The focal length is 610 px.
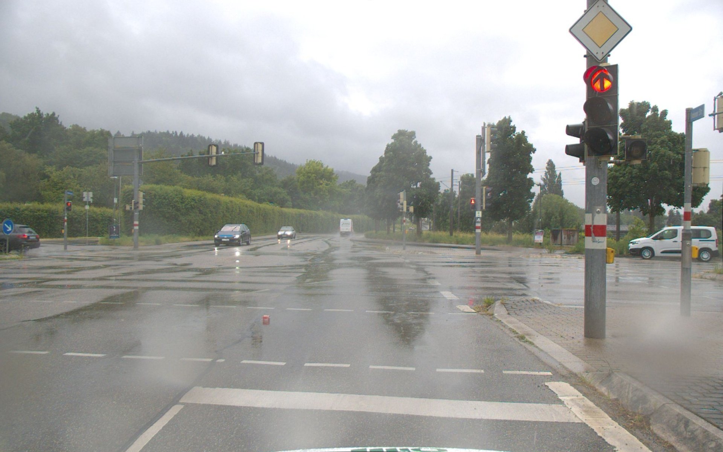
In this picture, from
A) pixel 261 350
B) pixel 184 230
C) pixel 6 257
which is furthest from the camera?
pixel 184 230

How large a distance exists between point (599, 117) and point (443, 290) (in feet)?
20.5

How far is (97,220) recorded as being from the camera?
56105 millimetres

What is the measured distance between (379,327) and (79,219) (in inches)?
2001

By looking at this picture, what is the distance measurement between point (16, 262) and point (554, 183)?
24.6 meters

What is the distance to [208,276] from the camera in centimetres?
1656

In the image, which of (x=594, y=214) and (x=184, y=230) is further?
(x=184, y=230)

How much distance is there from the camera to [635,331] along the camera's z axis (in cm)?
820

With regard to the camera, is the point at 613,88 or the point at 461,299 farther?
the point at 461,299

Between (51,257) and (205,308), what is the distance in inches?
745

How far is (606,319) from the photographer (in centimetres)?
963

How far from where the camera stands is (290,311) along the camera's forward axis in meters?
10.2

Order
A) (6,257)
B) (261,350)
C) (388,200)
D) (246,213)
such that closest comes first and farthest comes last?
1. (261,350)
2. (6,257)
3. (388,200)
4. (246,213)

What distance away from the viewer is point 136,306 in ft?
35.2

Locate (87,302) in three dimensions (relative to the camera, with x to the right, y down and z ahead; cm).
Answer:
(-521, 142, 1132)

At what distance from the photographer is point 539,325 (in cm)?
902

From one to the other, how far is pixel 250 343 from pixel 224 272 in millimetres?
11722

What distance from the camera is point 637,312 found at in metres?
10.6

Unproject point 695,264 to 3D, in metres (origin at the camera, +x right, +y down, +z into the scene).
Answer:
(5.66, 0.69, 10.50)

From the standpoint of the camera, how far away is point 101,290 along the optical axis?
13221mm

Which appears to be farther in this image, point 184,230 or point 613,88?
point 184,230

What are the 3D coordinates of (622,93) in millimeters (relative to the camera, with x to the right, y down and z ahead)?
(3244, -1561, 7742)

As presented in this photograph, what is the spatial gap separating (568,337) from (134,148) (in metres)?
36.1
